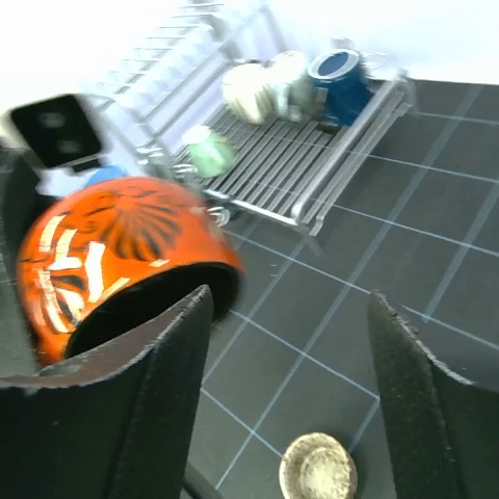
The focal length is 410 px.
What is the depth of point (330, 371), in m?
0.48
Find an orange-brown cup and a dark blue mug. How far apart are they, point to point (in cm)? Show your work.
Orange-brown cup: at (121, 248), depth: about 13.8 cm
Dark blue mug: at (338, 73), depth: about 59.2 cm
Offset in the image plane: about 28.4 cm
Depth offset = 59.2 - 13.8 = 45.4 cm
Straight-line distance = sqrt(offset in the image plane^2 + depth offset^2) = sqrt(28.4^2 + 45.4^2) = 53.6 cm
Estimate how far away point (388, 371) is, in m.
0.12
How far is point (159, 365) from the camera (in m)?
0.09
